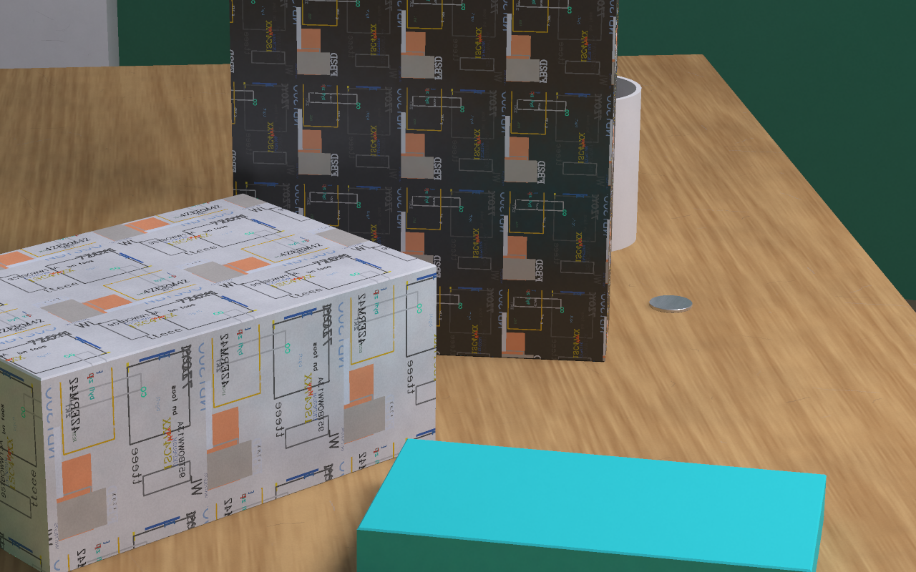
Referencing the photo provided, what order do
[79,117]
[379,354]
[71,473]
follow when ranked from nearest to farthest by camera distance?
[71,473]
[379,354]
[79,117]

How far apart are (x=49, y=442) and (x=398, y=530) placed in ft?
0.502

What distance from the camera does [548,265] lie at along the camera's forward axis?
52.44 inches

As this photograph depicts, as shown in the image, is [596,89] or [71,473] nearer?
[71,473]

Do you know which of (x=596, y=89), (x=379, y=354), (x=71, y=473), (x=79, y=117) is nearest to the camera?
(x=71, y=473)

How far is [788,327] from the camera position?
4.591 ft

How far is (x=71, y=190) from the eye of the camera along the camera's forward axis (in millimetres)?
1622

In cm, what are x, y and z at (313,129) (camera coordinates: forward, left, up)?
(131.9, 7.5, 8.1)

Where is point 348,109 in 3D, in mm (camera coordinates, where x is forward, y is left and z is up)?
(1313, 57, 91)

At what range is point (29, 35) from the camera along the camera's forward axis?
2.634m

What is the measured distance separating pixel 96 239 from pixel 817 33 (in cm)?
299.2

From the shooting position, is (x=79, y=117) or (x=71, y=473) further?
(x=79, y=117)

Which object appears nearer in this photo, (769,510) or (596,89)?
(769,510)

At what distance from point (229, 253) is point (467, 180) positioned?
155 millimetres

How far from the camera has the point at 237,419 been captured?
1.150 m

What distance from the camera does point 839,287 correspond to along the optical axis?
146.2 cm

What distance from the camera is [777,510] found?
1.116 m

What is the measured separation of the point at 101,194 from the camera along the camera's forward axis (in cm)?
161.4

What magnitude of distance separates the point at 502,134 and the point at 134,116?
0.538 m

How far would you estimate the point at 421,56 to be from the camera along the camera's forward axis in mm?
1300

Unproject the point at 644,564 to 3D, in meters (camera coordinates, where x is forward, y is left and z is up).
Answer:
(1.075, -0.079, -0.118)

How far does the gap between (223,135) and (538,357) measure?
464 mm

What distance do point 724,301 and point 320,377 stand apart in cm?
33.9
